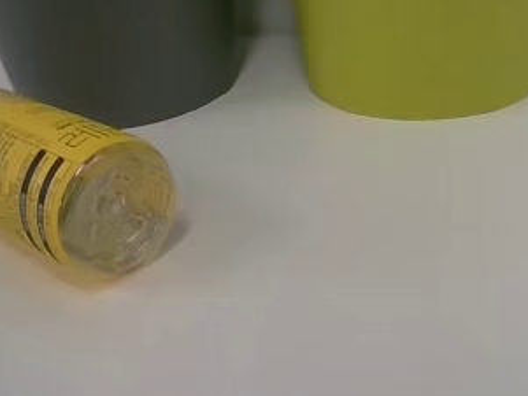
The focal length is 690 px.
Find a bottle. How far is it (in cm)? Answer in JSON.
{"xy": [60, 186], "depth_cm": 26.8}
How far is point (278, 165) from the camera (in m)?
0.382
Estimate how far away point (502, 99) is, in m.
0.410
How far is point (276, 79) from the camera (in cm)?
48.4
